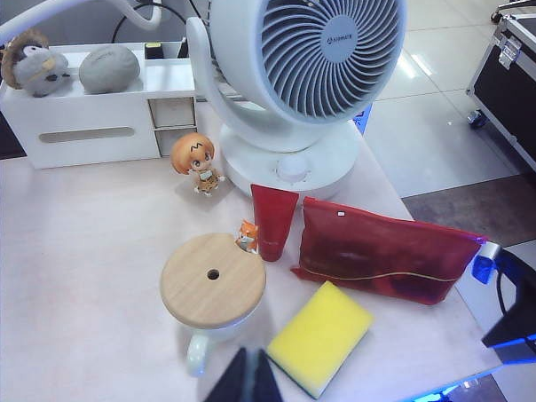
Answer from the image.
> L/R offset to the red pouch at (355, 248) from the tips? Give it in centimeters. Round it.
right 8
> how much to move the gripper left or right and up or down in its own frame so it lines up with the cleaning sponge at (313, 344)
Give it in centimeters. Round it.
right 3, then down 27
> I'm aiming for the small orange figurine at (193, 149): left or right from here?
left
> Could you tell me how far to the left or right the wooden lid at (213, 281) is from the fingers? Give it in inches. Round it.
left 3
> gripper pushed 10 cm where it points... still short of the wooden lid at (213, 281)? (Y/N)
Y.
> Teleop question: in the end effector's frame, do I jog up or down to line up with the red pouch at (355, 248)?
down
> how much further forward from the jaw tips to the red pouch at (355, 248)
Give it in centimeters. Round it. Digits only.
31
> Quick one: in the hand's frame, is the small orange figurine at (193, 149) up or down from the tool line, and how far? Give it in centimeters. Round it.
down 12
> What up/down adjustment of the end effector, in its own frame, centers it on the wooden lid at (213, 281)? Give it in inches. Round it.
down 8
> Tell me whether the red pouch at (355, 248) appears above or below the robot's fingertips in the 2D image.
Above.
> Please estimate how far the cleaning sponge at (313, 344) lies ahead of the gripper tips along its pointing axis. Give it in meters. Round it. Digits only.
0.23
